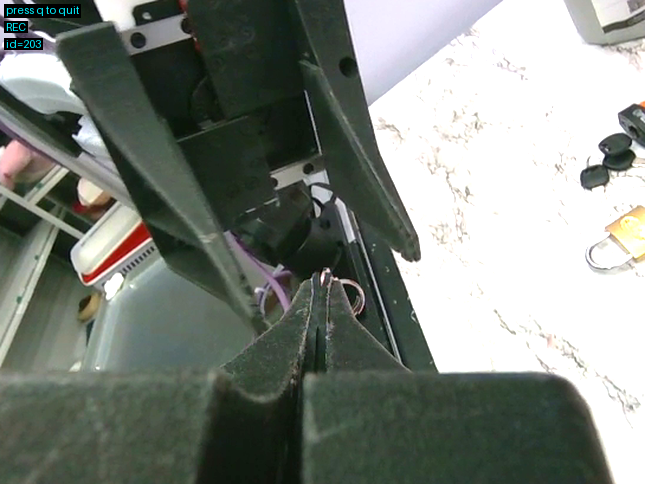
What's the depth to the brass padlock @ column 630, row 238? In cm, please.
It's roughly 33.3 cm from the lens.
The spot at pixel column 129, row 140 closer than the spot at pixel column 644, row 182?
yes
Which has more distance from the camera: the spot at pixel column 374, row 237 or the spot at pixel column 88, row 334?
That would be the spot at pixel column 88, row 334.
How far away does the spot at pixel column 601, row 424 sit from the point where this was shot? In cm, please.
Roughly 29.4 cm.
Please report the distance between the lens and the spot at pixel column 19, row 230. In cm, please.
Roughly 264.1 cm from the viewpoint.
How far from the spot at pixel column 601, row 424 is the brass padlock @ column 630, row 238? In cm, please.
Roughly 13.6 cm.
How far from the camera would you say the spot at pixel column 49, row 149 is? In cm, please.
The spot at pixel column 49, row 149 sits about 59.6 cm away.
